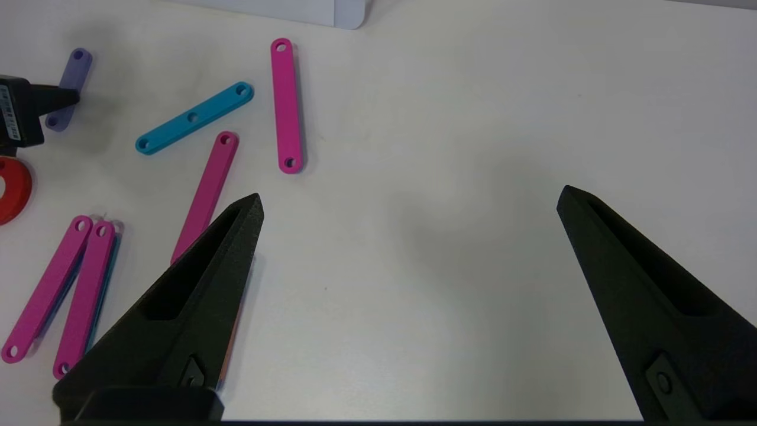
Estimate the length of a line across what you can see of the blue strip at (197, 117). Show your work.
True size ≈ 12.0 cm
Edges: (138, 150), (252, 87)
Size in the image = sqrt((252 - 138)^2 + (150 - 87)^2) = 130 px
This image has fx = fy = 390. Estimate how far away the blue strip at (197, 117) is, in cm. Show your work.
Distance from the camera = focal length * true size / size in the image = 390 * 12.0 / 130 = 36.0 cm
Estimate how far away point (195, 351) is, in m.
0.081
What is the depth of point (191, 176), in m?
0.344
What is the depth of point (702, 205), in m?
0.293
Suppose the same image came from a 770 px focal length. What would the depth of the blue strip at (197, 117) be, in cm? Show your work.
Distance from the camera = focal length * true size / size in the image = 770 * 12.0 / 130 = 71.1 cm
